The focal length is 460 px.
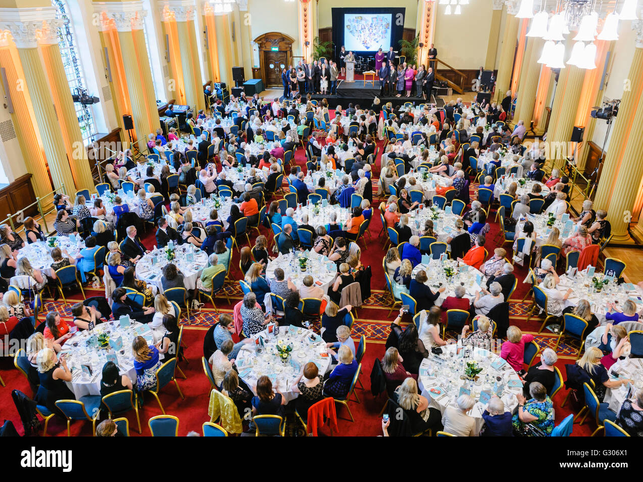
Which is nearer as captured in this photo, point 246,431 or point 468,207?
point 246,431

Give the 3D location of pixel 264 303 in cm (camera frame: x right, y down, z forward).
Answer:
(-98, 108, 795)

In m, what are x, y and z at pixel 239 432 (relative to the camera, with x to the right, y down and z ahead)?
(-1.05, 2.46, 5.89)

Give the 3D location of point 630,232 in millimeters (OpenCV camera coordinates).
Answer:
(7661, -201, 11351)

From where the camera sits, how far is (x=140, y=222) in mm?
11066

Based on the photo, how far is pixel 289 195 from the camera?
11.9 meters

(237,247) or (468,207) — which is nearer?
(237,247)

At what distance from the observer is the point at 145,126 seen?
1842cm

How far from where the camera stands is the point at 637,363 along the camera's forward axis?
645cm

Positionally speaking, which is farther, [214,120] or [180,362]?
[214,120]

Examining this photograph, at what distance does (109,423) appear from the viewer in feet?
16.1

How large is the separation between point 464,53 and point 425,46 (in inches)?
94.5

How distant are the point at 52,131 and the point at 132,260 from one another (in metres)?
6.08

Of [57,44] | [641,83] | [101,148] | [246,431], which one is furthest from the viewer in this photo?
[101,148]

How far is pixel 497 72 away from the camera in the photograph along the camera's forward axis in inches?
1019

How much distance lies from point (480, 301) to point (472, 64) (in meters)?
23.6

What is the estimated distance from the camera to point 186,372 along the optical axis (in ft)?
25.1

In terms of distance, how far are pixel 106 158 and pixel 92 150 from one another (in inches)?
36.8

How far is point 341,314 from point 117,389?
3.30 meters

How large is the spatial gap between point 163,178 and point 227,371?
28.1ft

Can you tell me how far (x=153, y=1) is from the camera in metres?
19.6

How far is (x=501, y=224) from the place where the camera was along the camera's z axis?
1169 centimetres

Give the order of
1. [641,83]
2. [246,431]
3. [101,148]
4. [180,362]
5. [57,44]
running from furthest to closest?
[101,148] > [57,44] > [641,83] > [180,362] > [246,431]
